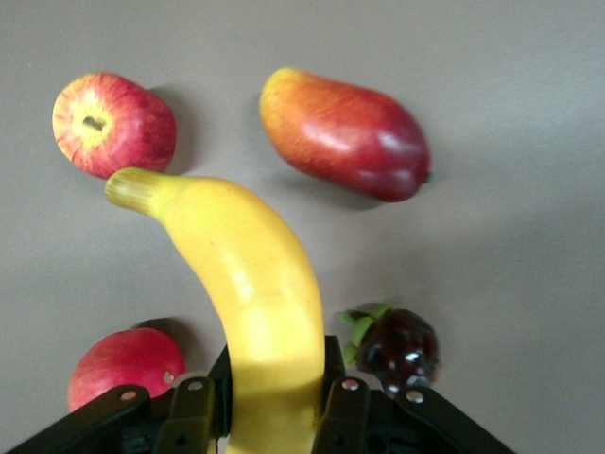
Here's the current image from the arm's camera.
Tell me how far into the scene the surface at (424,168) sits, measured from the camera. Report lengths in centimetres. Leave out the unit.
22.6
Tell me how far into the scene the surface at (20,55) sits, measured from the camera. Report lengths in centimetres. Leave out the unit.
29.2
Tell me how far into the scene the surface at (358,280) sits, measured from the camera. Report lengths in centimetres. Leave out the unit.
28.1
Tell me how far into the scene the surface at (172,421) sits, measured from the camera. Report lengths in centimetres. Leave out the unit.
9.3
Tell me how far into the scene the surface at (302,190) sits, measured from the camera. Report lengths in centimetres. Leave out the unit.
27.8
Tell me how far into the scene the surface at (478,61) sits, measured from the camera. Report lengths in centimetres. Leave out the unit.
25.3
